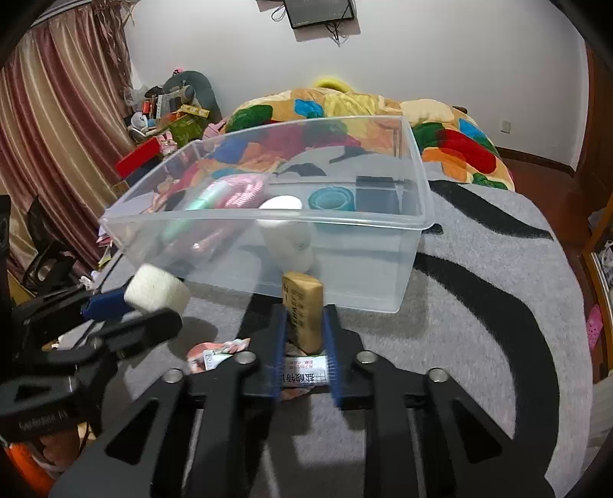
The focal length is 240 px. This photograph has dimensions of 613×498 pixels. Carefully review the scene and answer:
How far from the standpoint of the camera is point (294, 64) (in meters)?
1.21

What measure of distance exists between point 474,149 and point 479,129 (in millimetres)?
267

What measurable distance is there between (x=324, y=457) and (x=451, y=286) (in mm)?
124

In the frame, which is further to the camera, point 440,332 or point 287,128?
point 287,128

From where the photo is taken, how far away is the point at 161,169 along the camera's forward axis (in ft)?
0.72

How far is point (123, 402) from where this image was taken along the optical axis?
11.2 cm

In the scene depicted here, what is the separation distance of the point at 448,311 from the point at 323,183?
0.599 feet

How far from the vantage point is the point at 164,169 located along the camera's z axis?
0.22 meters

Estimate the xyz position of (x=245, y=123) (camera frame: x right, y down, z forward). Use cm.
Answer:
(-16.9, -39.6, 62.2)

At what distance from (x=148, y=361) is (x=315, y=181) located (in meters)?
0.24

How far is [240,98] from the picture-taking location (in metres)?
1.46

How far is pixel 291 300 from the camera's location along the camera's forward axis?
0.12 meters

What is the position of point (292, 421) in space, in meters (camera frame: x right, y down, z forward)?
(-0.004, 0.084, 0.097)

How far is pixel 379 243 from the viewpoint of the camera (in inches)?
3.64

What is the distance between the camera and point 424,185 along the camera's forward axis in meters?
0.09

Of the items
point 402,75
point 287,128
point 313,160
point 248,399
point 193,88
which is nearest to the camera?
point 248,399

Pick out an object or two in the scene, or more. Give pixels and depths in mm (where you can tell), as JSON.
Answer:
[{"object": "white tube", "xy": [303, 374], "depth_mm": 102}, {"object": "colourful quilt", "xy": [383, 111]}, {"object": "tan eraser block", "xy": [305, 312], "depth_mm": 112}, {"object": "pink-white rope ring", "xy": [218, 351]}, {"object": "bin", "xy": [345, 222], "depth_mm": 88}, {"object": "curtain", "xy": [58, 134]}]

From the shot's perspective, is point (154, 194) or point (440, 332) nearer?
point (440, 332)
